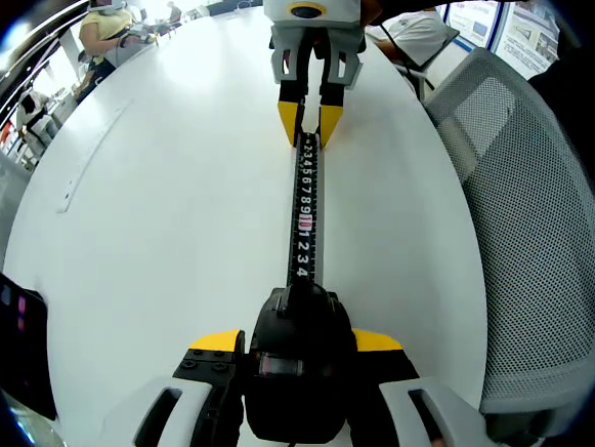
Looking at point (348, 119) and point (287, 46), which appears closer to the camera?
point (287, 46)

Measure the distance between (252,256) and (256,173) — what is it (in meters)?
0.087

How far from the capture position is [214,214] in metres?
0.201

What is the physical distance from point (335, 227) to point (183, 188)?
0.165 metres

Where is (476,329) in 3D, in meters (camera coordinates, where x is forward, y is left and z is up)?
(0.145, -0.184, -0.107)

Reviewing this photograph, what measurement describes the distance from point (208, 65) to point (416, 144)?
45.5cm

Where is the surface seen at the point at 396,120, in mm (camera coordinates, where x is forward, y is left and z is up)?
(254, -136, 144)

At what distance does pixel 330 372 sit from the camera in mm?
68

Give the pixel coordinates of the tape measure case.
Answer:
(295, 361)

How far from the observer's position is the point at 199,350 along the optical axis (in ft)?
0.256

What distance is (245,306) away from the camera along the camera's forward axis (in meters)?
0.167

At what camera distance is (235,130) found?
245 millimetres

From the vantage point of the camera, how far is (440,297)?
6.41 inches

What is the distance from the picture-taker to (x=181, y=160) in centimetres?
22.8

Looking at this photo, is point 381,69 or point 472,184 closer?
point 472,184

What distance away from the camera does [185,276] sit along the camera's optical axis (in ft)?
0.577

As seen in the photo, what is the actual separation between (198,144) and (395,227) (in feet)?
0.804

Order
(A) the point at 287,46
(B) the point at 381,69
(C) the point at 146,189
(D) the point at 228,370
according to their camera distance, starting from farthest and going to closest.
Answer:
(B) the point at 381,69
(C) the point at 146,189
(A) the point at 287,46
(D) the point at 228,370
